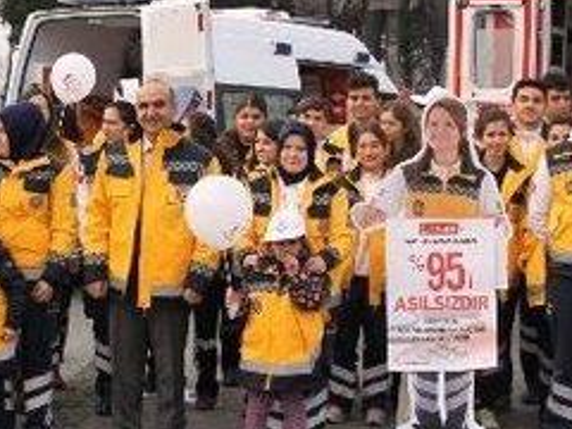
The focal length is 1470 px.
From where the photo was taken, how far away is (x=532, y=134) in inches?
330

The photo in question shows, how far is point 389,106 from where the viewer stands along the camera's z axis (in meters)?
7.89

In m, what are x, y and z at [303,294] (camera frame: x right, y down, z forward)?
(0.08, 0.36, 6.70)

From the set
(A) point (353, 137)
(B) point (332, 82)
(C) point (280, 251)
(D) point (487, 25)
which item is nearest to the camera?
(C) point (280, 251)

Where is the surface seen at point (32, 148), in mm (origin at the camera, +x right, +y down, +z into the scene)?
(-1234, -318, 7075)

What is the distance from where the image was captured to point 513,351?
918 centimetres

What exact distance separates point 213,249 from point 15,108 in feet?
3.98

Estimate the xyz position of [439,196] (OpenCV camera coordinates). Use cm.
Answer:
(73, -9, 711)

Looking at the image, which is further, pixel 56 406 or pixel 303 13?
pixel 303 13

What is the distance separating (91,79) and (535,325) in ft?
13.3

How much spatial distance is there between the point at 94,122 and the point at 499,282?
2872mm

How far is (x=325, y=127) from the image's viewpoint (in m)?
9.16

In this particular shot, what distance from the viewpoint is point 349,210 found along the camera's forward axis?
7.08 m

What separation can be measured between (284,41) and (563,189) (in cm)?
710

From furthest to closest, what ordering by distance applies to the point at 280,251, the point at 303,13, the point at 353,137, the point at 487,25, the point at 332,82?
1. the point at 303,13
2. the point at 332,82
3. the point at 487,25
4. the point at 353,137
5. the point at 280,251

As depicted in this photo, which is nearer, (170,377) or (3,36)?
(170,377)

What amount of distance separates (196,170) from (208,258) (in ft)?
1.38

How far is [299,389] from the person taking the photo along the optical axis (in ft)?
22.1

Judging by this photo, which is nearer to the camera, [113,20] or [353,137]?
[353,137]

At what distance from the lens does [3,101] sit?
13.2m

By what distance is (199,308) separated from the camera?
814 centimetres

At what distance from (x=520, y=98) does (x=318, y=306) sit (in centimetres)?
234

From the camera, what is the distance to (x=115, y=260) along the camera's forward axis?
696 centimetres
